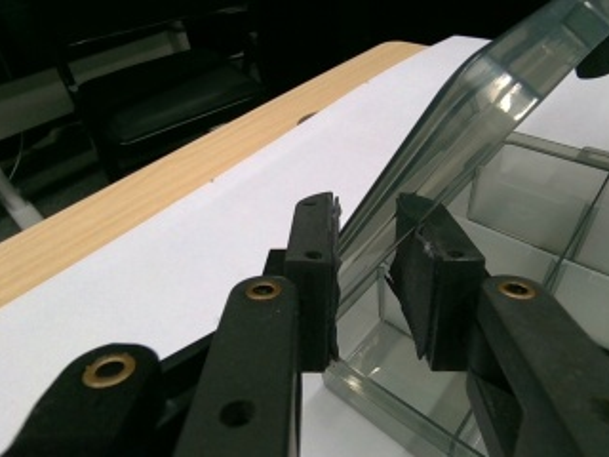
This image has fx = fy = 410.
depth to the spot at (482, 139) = 8.7 cm
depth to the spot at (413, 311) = 9.1 cm
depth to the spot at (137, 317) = 23.7 cm
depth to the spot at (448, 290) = 7.9 cm
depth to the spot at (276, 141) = 35.8 cm
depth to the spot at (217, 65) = 112.5 cm
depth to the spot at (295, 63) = 110.9 cm
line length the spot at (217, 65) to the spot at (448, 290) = 116.6 cm
